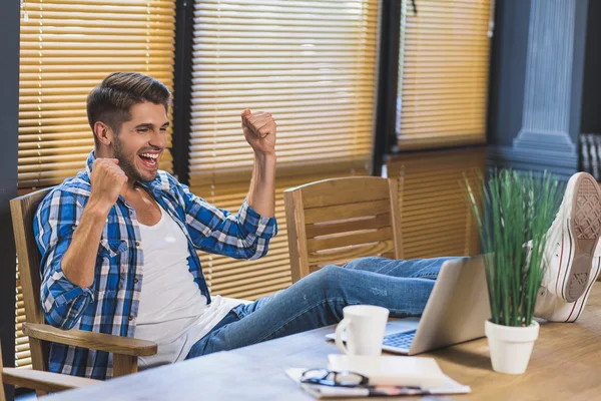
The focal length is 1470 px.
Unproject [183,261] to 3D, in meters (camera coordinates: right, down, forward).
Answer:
(-0.33, 0.17, 4.15)

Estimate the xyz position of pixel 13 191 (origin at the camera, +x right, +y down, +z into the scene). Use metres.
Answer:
(-0.81, -0.02, 4.15)

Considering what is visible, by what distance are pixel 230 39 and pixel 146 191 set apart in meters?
1.55

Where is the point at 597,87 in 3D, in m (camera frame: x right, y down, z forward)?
(1.51, -0.57, 7.48)

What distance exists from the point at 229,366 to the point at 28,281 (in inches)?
48.6

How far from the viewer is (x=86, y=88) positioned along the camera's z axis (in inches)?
189

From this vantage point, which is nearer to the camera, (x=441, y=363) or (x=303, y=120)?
(x=441, y=363)

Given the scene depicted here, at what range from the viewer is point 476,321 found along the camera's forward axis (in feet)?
9.61

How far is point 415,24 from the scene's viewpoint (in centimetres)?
698

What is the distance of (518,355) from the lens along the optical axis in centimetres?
263

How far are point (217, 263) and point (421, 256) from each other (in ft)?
6.15

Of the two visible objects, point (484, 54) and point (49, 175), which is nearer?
point (49, 175)

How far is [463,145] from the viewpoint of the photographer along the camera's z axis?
7.70m

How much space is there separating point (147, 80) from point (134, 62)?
1.00 m

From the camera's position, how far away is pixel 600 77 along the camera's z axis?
294 inches

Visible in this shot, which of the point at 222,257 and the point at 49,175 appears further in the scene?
the point at 222,257

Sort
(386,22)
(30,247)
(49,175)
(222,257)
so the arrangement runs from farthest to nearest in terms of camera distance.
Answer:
(386,22), (222,257), (49,175), (30,247)

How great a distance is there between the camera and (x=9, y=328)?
4274mm

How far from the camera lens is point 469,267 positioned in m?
2.72

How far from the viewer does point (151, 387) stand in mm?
2362

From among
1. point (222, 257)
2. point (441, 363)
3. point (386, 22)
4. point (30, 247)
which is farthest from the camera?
point (386, 22)

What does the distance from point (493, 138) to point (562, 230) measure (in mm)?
4904

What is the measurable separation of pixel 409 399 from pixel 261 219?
2.05 m
